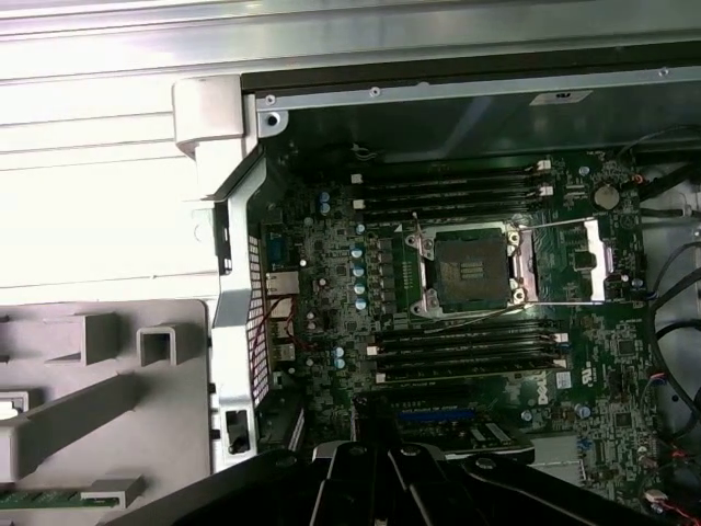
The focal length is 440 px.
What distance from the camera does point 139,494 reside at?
0.359 m

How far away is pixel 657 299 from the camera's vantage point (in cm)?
32.8

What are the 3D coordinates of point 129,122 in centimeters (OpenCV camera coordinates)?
(-19.1, -13.0, 37.5)

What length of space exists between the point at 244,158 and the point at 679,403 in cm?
38.6

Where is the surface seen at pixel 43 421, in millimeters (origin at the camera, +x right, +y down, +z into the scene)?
(-180, 88, 252)

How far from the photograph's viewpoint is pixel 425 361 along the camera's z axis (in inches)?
13.57

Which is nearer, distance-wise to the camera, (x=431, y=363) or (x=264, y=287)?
(x=264, y=287)

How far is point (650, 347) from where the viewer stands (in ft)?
1.141

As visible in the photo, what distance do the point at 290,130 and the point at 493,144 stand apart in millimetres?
171

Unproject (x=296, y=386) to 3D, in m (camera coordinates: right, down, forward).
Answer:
(-0.041, 0.091, 0.345)

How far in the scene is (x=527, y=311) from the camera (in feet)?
1.146

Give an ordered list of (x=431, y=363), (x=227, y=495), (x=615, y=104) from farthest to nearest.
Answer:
(x=431, y=363) → (x=615, y=104) → (x=227, y=495)

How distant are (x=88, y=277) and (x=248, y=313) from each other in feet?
0.798

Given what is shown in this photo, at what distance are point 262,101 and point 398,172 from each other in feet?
0.548

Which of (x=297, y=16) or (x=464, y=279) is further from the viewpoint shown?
(x=297, y=16)

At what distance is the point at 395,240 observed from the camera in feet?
1.153

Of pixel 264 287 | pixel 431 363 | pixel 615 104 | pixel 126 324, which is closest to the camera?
pixel 615 104

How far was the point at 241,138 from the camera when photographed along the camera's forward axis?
206mm

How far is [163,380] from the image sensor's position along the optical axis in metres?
0.366

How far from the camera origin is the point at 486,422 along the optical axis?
1.063 ft

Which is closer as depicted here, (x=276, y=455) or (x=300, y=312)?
(x=276, y=455)

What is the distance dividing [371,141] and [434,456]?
230 mm
